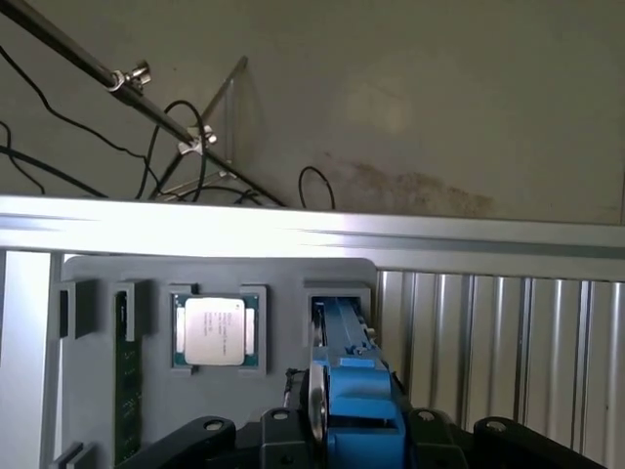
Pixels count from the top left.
Can you tell if pixel 502,174 is closer to the camera than the green memory stick at 125,390? (Y/N)
N
Estimate depth: the square processor chip at 215,329. Report lengths in inches.
The depth of the square processor chip at 215,329 is 9.3 in.
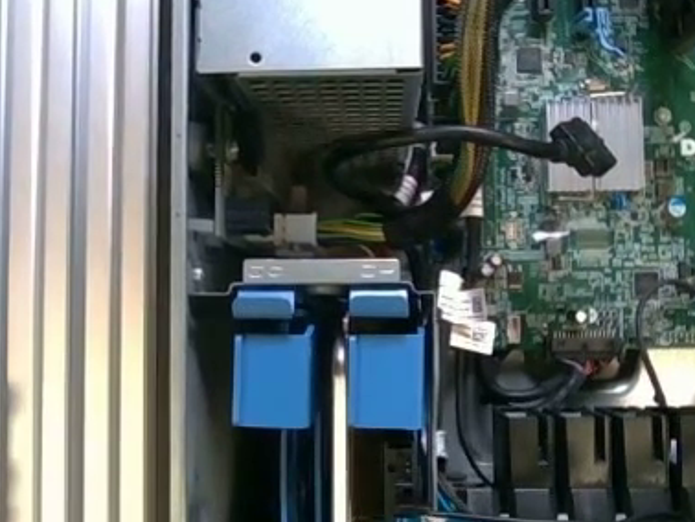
Can you tell if pixel 293,164 is closer to the camera than pixel 171,102? (Y/N)
N
Estimate depth: pixel 193,243. Report lengths in inches.
The depth of pixel 193,243 is 8.1 in.
